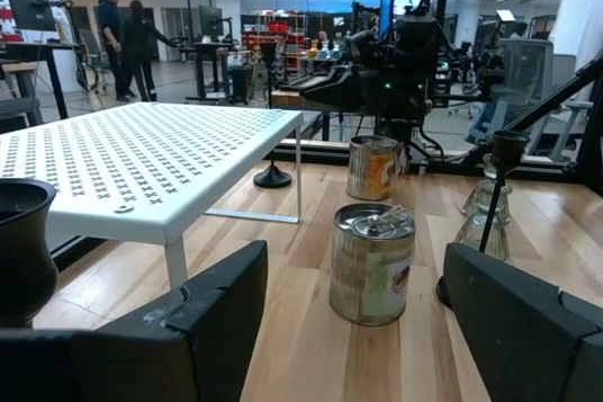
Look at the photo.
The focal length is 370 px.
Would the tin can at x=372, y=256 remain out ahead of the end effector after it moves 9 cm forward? yes
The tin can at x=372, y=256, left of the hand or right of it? right
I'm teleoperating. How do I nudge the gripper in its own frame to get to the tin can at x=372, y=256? right 2.7 cm, then down 9.0 cm, then forward 17.3 cm
